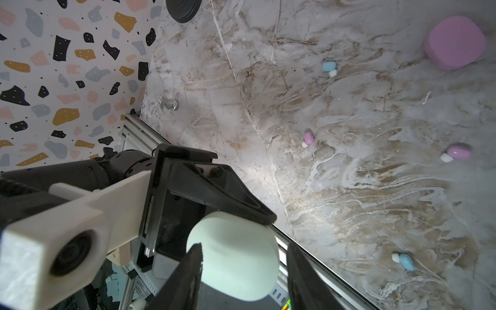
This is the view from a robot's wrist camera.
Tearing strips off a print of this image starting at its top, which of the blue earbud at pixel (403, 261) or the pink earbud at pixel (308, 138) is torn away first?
the pink earbud
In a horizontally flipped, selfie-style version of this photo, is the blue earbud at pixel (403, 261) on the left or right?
left
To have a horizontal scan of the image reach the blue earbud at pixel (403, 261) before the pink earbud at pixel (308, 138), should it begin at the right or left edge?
right
